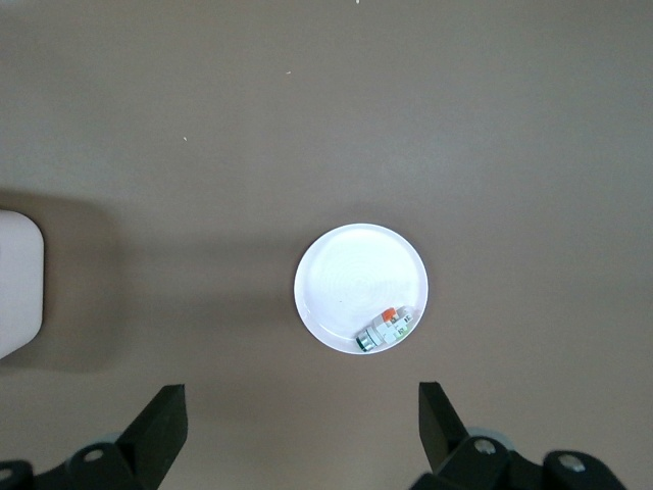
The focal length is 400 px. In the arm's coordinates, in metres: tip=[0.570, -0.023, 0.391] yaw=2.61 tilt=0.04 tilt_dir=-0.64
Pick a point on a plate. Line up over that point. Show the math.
Plate: pixel (361, 270)
Going straight down, the gripper lands at: (330, 258)
Gap right in the picture ≈ 0.042 m
Gap up in the picture ≈ -0.017 m
Picture right, in the arm's axes = (cos(yaw), sin(yaw)) = (cos(2.61), sin(2.61)) = (-0.862, 0.507)
Picture up, in the arm's axes = (-sin(yaw), cos(yaw)) = (-0.507, -0.862)
Move = gap right · picture right + gap up · picture up = 0.042 · (-0.862, 0.507) + (-0.017) · (-0.507, -0.862) = (-0.028, 0.036) m
Goal = tip + move = (0.570, -0.023) + (-0.028, 0.036) = (0.542, 0.013) m
Length of the move = √((-0.028)² + 0.036²) = 0.046 m
Lined up to begin with (within 0.02 m)? 0.046 ≥ 0.02, so no
